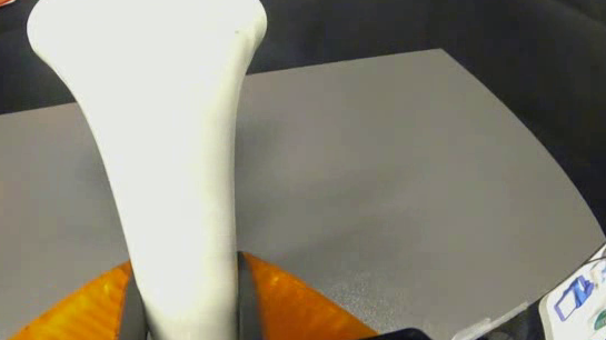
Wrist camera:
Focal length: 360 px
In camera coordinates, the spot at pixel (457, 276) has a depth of 9 inches.
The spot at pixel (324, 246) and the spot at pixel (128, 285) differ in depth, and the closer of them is the spot at pixel (128, 285).
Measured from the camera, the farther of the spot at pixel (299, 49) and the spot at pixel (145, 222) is the spot at pixel (299, 49).
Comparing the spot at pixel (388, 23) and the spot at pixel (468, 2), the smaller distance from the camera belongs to the spot at pixel (468, 2).
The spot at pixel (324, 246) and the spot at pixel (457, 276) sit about 4 inches from each other.
